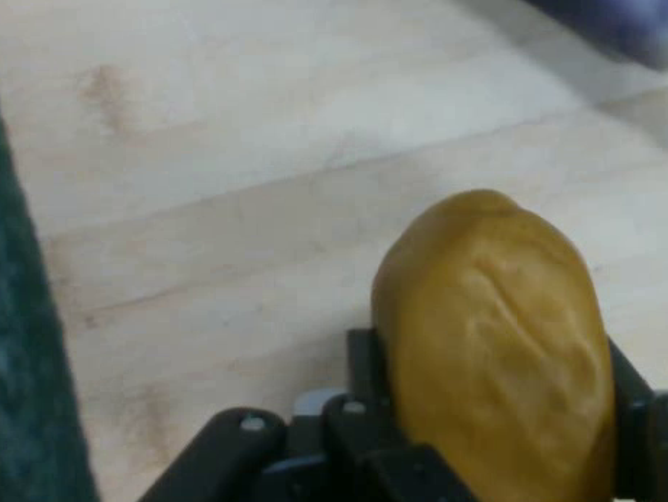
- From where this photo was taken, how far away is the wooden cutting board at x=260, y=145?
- 277 millimetres
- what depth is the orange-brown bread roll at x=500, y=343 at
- 150 millimetres
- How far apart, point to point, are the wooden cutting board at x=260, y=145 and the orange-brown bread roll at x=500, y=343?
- 146 millimetres
